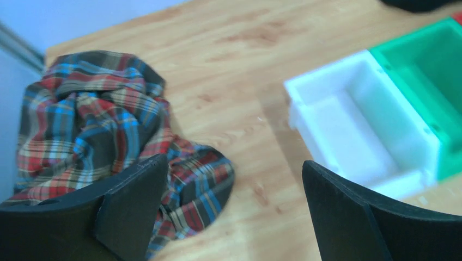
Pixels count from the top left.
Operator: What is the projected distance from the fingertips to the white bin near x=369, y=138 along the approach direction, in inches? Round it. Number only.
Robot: 5
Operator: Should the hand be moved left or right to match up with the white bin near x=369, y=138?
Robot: right
